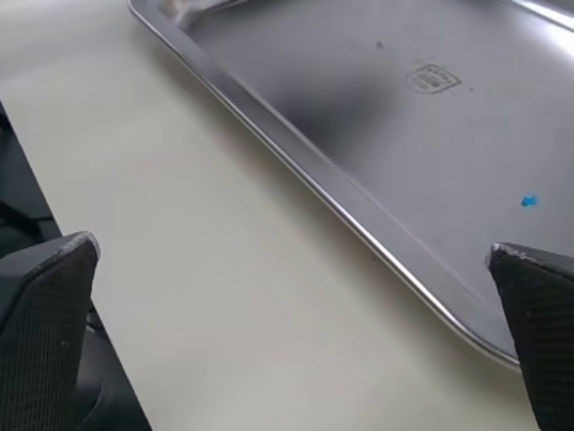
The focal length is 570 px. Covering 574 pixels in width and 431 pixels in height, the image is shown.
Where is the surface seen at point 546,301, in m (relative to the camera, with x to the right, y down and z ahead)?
(0.039, 0.013, 0.087)

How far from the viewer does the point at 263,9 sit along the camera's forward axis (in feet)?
1.078

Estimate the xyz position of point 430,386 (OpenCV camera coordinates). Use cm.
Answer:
(4.1, 5.0, 16.7)

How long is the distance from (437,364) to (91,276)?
0.374 ft

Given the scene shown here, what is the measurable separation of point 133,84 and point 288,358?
17.6 centimetres

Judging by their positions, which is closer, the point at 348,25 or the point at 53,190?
the point at 53,190

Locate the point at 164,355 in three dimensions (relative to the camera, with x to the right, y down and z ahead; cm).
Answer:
(-3.9, 4.5, 17.8)

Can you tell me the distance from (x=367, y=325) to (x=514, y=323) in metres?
0.088

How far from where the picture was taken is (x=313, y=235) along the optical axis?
210 millimetres

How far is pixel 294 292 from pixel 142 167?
93mm

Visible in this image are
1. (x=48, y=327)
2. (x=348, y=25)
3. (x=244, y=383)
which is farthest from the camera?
(x=348, y=25)

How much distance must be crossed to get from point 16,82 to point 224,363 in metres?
0.207

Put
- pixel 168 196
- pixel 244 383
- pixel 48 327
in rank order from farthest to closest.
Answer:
pixel 168 196
pixel 244 383
pixel 48 327

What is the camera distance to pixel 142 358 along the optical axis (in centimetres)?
17.7

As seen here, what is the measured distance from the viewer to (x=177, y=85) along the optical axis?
0.284 m

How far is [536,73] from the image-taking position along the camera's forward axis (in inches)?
10.66

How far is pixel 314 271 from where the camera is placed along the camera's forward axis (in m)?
0.200

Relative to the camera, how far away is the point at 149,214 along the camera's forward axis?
22.3 cm

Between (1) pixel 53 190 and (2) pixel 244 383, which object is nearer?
(2) pixel 244 383

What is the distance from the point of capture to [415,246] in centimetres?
17.0

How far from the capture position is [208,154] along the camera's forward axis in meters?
0.246

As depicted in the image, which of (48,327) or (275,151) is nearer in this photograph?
(48,327)
